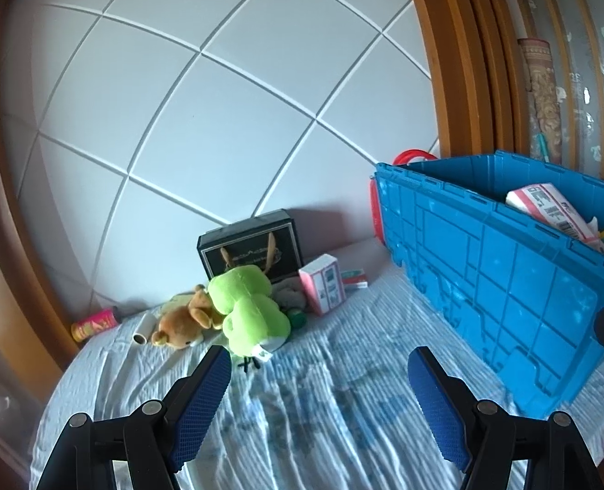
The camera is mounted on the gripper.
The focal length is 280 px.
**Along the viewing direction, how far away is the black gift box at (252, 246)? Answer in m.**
Around 0.774 m.

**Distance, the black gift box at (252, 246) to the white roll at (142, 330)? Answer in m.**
Around 0.399 m.

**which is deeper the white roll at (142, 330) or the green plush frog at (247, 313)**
The white roll.

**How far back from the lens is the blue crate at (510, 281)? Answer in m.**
Around 0.259 m.

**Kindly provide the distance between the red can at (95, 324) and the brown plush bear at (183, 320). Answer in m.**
Around 0.465 m.

